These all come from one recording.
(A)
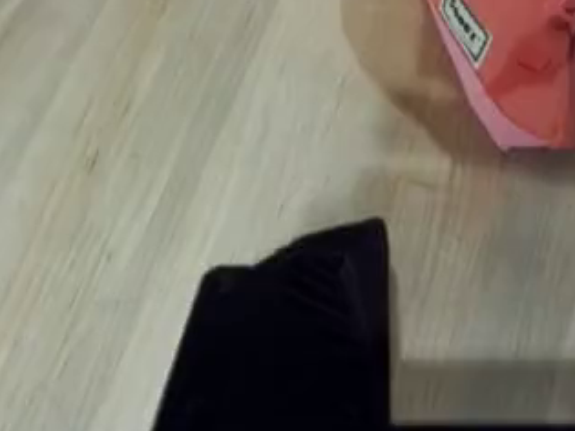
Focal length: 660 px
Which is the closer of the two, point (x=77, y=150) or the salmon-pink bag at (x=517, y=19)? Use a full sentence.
The nearer to the camera, of point (x=77, y=150) and the salmon-pink bag at (x=517, y=19), is the salmon-pink bag at (x=517, y=19).
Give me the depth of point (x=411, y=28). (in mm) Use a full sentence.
From the viewpoint of this photo, point (x=411, y=28) is 327 millimeters away.
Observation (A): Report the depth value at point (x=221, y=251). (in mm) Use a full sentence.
The range from the camera to point (x=221, y=251) is 315 millimeters.
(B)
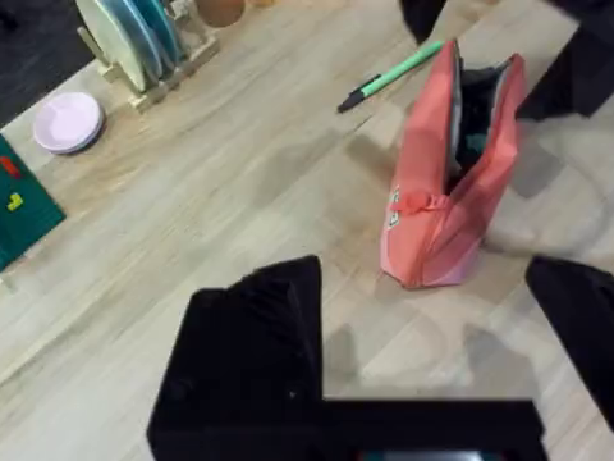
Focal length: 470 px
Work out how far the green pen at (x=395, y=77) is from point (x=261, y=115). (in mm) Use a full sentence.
The segment joining the green pen at (x=395, y=77) and point (x=261, y=115) has a length of 156 millimeters.
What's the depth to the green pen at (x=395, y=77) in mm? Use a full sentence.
The green pen at (x=395, y=77) sits 517 millimeters from the camera.
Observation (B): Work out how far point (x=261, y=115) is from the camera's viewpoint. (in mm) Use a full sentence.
The estimated depth of point (x=261, y=115) from the camera is 526 millimeters.
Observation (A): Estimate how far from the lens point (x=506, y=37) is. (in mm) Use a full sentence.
Seen from the camera, point (x=506, y=37) lies at a depth of 253 millimeters.
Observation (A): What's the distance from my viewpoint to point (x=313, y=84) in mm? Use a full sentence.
The estimated depth of point (x=313, y=84) from the camera is 330 millimeters.
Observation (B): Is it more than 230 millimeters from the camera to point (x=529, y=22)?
Yep.
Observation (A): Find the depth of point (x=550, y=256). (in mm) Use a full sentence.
From where the picture was taken, point (x=550, y=256) is about 280 millimeters away.
